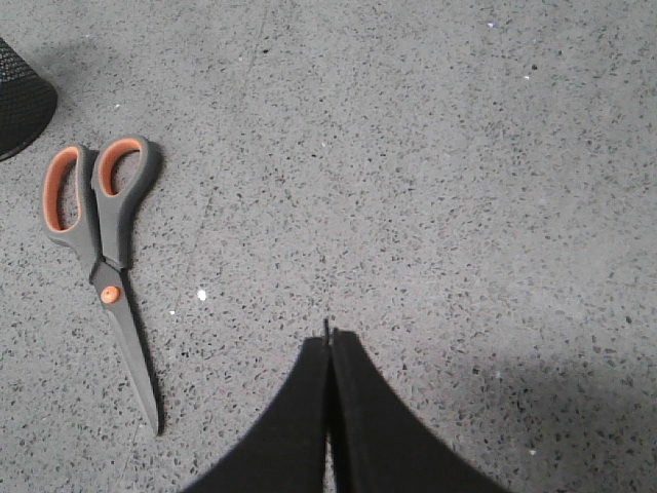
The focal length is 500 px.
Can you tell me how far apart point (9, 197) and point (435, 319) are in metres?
0.293

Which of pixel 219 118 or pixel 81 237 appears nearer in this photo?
pixel 81 237

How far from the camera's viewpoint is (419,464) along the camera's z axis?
0.066m

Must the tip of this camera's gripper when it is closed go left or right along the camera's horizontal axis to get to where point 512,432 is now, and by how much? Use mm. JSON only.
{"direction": "right", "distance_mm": 72}

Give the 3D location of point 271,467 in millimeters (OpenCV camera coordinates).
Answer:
(-8, 30, 66)

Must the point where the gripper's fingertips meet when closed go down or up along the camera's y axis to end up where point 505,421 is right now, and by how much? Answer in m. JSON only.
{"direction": "down", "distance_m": 0.044}

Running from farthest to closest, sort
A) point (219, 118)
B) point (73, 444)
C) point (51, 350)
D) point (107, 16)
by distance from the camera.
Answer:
point (107, 16)
point (219, 118)
point (51, 350)
point (73, 444)

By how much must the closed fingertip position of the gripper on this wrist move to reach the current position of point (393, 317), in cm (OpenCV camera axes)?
(2.8, 0.7, 12.1)

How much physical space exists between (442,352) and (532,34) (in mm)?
203

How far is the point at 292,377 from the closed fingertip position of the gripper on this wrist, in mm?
27

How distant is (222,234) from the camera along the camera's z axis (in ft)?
0.936

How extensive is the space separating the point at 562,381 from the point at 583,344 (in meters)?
0.019

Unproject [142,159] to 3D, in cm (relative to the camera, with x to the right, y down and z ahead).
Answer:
(-11.7, -4.7, 31.2)

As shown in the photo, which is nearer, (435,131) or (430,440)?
(430,440)

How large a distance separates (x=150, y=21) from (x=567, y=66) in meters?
0.310

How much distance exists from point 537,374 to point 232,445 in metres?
0.137

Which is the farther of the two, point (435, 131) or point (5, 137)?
point (5, 137)

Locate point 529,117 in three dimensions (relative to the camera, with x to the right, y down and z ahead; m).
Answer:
(0.107, -0.064, 0.275)

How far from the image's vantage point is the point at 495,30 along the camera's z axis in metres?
0.313

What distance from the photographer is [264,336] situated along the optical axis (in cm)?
24.9

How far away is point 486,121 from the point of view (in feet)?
0.921

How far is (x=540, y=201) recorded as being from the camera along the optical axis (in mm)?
250

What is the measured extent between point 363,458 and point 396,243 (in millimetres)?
193

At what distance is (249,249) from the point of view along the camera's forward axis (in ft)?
0.906

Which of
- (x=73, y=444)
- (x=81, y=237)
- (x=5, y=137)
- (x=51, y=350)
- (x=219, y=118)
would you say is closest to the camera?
(x=73, y=444)

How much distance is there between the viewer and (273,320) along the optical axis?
0.827 feet

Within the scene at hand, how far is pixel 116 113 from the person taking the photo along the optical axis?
0.358 meters
